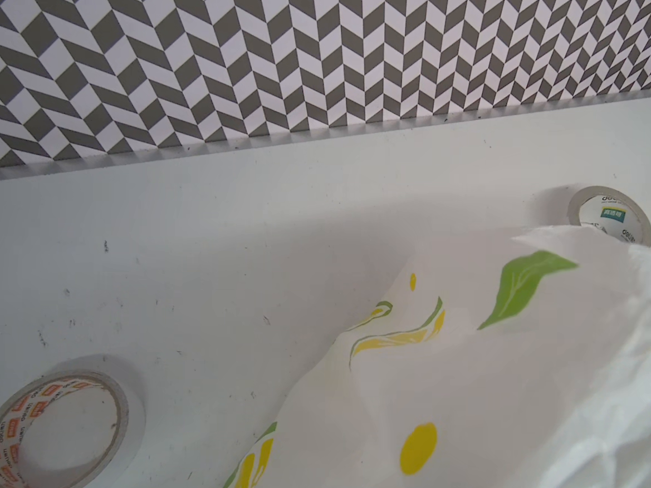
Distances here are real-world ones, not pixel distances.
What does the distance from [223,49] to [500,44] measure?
1.116 feet

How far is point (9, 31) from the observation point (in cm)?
43.8

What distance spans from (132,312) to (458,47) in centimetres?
46.7

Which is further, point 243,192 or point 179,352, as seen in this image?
point 243,192

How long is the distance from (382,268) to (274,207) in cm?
13.9

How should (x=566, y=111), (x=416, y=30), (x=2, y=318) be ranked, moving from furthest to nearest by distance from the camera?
(x=566, y=111) > (x=416, y=30) > (x=2, y=318)

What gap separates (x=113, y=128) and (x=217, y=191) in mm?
129

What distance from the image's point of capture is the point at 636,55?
20.80 inches

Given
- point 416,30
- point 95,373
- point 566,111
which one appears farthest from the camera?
point 566,111

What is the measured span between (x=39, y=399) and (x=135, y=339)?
7.1 centimetres

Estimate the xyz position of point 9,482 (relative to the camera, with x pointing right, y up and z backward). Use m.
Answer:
(-0.218, -0.163, -0.326)

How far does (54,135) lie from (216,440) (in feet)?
1.183

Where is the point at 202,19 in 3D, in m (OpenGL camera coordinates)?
(-0.107, 0.199, -0.441)

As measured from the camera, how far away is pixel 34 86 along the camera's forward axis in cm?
47.3

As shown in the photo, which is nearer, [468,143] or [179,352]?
[179,352]

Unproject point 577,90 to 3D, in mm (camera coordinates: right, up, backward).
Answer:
(412, 241, -562)

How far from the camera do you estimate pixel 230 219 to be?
45.9cm

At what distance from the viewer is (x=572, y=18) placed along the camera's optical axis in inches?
18.74

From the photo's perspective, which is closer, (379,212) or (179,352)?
(179,352)

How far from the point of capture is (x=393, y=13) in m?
0.452

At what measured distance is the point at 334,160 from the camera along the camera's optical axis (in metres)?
0.496

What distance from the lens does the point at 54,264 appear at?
44.6 centimetres

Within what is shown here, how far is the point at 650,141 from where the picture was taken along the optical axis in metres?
0.495
